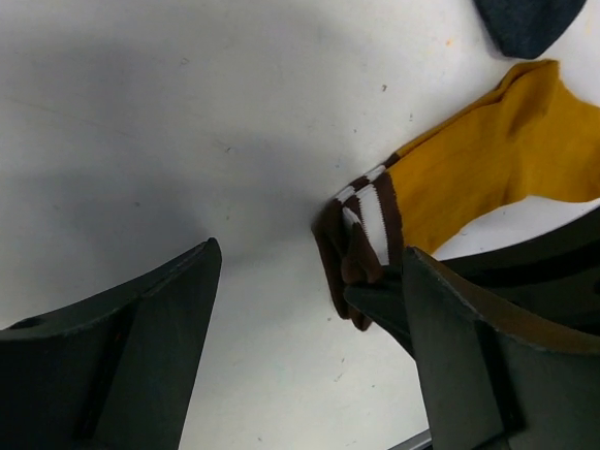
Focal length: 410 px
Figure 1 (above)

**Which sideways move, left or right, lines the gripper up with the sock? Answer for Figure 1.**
right

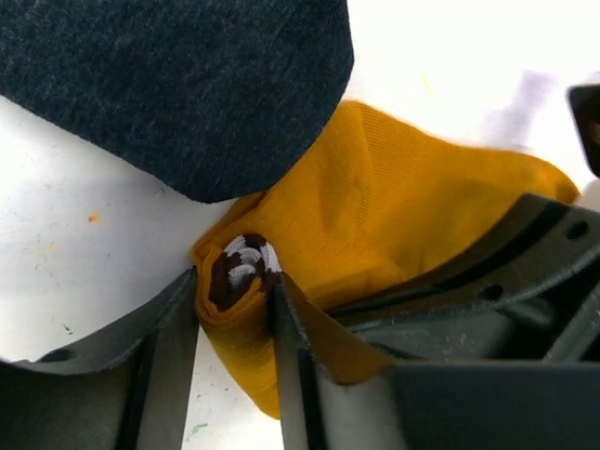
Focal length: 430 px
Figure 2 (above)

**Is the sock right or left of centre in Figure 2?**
left

